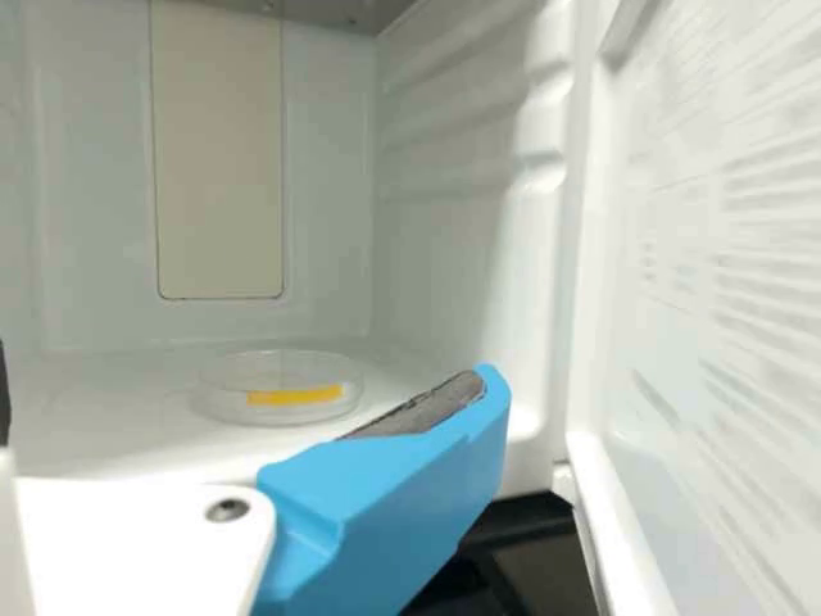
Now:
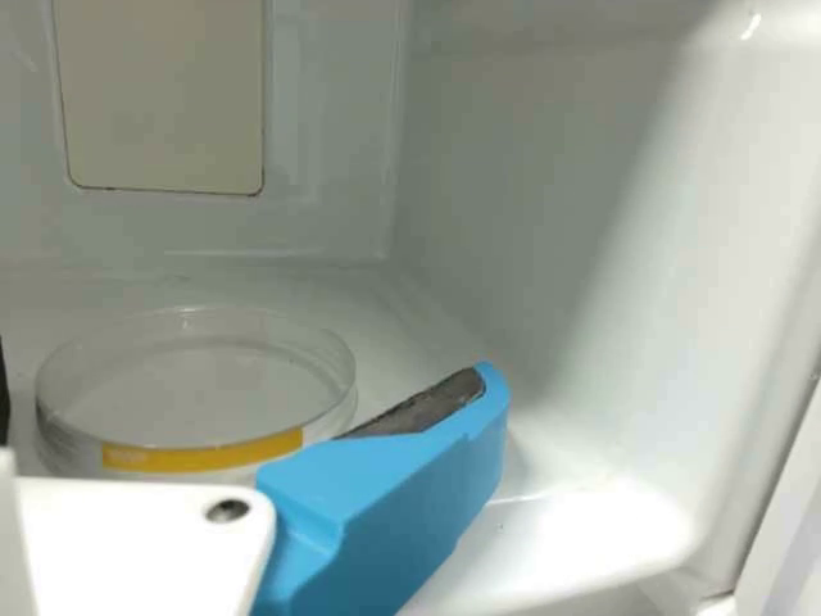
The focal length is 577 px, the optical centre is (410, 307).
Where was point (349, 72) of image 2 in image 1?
[339, 213]
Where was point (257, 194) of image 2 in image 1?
[281, 295]
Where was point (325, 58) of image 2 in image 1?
[323, 206]
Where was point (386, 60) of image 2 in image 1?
[363, 204]
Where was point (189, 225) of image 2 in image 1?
[236, 319]
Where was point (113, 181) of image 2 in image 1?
[187, 293]
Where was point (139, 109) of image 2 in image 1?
[205, 246]
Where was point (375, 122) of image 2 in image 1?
[358, 242]
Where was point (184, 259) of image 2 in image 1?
[233, 343]
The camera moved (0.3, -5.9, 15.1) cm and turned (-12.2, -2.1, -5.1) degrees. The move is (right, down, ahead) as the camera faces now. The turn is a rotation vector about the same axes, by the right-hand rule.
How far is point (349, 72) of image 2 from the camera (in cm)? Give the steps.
Match in image 1: (339, 213)
Lens distortion: small
Without the rotation = (339, 213) rotated by (12.2, 2.1, 5.1) degrees = (372, 76)
Parallax in x = 372 - 349 = 23 px
Pixels from centre = 372 - 410 = -38 px
Depth = (focal length × move right - pixels from centre × move ahead) / parallax = (577 × 0.3 - (-38) × 15.1) / 23 = (173.1 - (-573.8)) / 23 = 746.9 / 23 = 32.5 cm
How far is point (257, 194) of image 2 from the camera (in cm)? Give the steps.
Match in image 1: (281, 295)
Lens distortion: small
Without the rotation = (281, 295) rotated by (12.2, 2.1, 5.1) degrees = (307, 159)
Parallax in x = 307 - 257 = 50 px
Pixels from centre = 307 - 410 = -103 px
Depth = (focal length × move right - pixels from centre × move ahead) / parallax = (577 × 0.3 - (-103) × 15.1) / 50 = (173.1 - (-1555.3)) / 50 = 1728.4 / 50 = 34.6 cm
